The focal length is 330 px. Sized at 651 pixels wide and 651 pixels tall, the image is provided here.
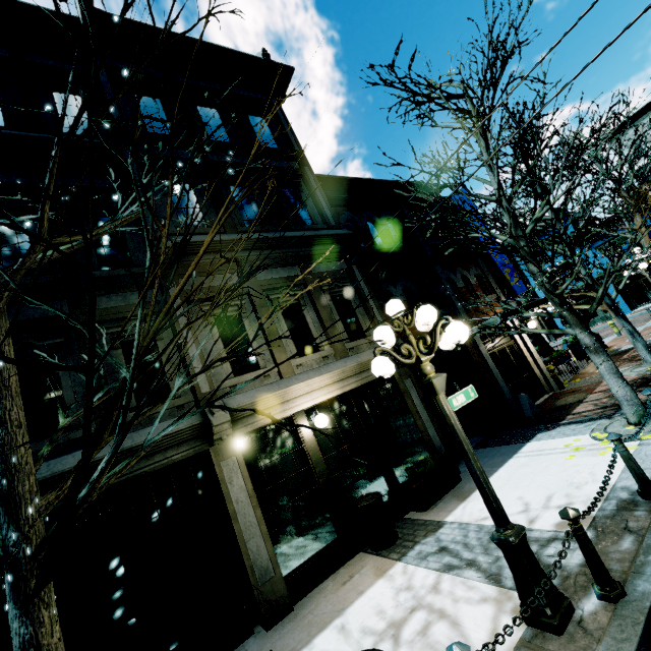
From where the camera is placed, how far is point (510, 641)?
128 inches

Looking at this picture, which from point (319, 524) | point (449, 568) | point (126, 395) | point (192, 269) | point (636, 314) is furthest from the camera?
point (636, 314)

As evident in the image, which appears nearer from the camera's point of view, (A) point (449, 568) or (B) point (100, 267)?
(A) point (449, 568)

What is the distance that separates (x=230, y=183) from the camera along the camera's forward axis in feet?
29.3

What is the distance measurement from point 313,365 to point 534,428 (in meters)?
6.67

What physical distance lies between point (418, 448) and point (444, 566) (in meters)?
3.46

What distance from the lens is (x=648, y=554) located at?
3.53 metres

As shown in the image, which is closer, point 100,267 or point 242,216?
point 100,267

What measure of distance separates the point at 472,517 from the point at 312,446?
10.6 feet

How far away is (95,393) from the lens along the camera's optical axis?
5656mm

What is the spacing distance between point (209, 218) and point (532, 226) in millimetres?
7693

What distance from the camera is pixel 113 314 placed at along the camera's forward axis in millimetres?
6344

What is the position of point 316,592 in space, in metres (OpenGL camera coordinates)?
(-0.15, -4.67, -5.70)

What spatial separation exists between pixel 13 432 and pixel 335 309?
704cm

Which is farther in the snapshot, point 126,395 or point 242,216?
point 242,216

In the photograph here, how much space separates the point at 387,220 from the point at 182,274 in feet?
26.7

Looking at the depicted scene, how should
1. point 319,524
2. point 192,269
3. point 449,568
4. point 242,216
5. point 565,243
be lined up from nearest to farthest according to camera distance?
point 192,269, point 449,568, point 319,524, point 242,216, point 565,243

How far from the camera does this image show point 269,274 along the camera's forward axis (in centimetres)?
816

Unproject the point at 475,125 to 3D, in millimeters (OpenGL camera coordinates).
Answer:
(3227, 4298, -7000)

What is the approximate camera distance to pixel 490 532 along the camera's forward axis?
17.1 feet

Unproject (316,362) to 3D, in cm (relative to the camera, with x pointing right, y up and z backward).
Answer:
(-21, -90, -789)

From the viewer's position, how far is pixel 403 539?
6219mm

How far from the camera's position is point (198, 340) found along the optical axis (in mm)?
6578
